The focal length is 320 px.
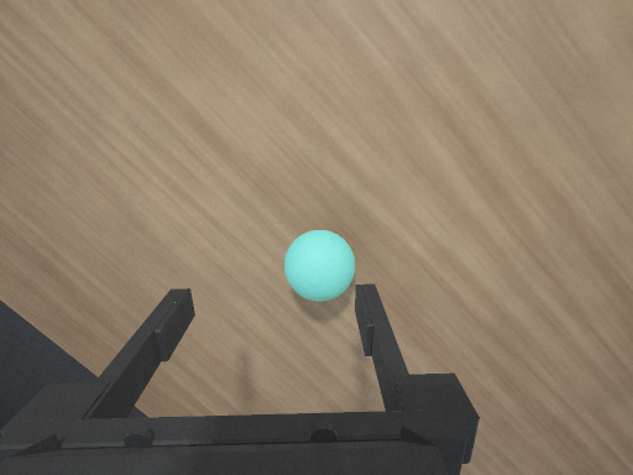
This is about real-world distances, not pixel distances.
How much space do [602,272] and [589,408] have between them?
10.1 cm

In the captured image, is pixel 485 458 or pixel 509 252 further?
pixel 485 458

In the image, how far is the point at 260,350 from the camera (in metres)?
0.237

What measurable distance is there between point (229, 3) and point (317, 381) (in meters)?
0.241

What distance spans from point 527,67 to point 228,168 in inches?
6.33

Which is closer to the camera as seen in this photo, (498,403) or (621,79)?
(621,79)

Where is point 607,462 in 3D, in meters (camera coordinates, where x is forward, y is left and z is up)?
(0.225, -0.203, -0.157)

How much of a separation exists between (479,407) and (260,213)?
0.660 feet

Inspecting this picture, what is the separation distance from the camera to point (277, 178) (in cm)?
18.8

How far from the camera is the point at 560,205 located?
0.170m

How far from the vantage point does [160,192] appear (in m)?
0.203

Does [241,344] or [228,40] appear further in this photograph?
[241,344]

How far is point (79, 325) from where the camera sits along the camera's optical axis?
257 mm

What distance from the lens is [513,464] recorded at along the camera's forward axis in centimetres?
23.9

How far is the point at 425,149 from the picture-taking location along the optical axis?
0.558 ft

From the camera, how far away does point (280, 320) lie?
0.738ft

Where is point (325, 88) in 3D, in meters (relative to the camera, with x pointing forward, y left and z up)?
(0.167, -0.005, 0.077)
